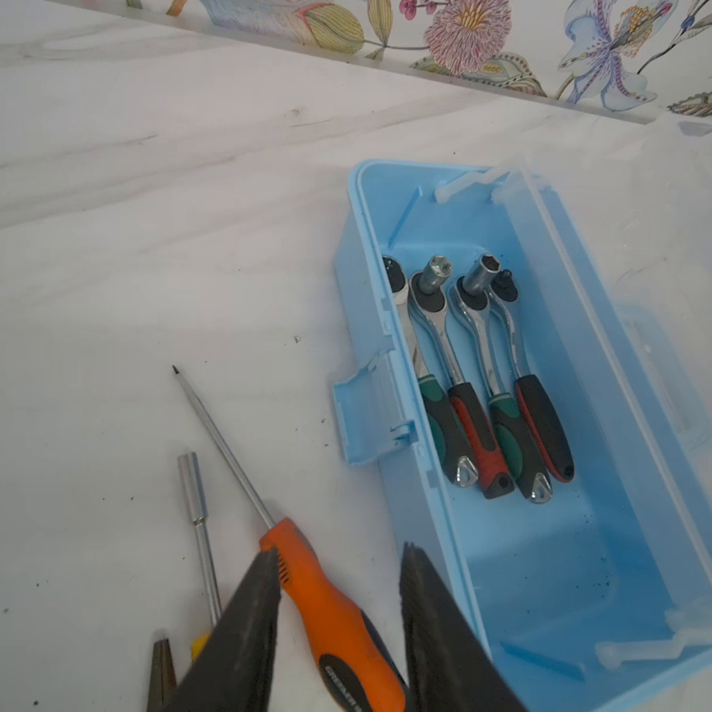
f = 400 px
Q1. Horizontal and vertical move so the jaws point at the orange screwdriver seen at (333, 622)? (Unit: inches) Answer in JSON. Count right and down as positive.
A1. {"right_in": -0.1, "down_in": 3.9}

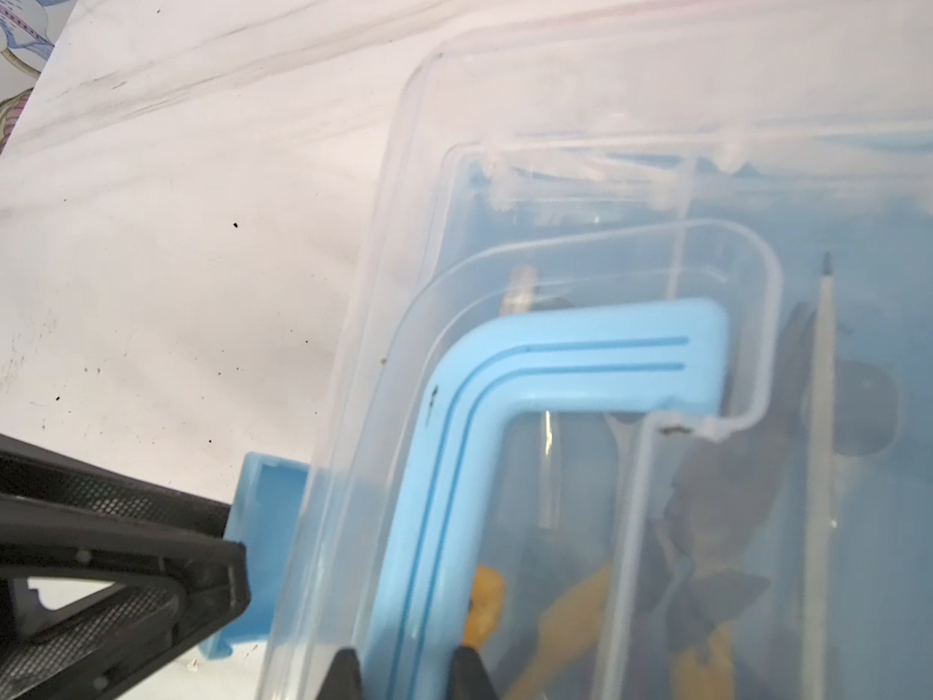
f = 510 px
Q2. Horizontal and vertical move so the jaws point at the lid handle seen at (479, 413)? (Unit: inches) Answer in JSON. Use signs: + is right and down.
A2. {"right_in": 0.7, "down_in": -1.5}

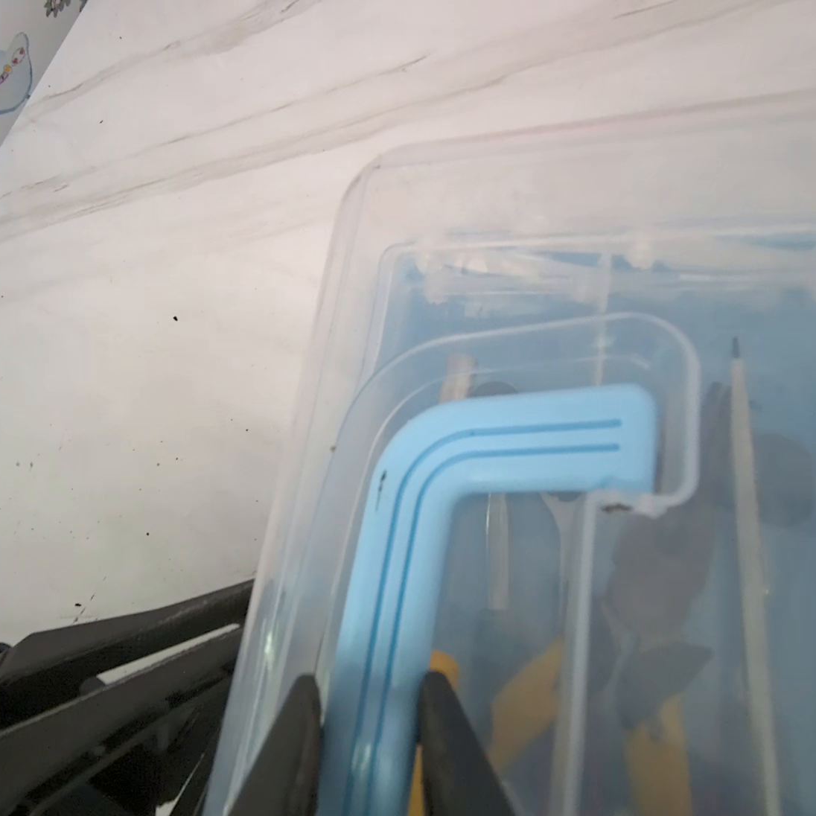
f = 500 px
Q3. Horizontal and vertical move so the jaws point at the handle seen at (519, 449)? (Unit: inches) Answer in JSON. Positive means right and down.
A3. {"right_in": 1.3, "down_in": -1.5}

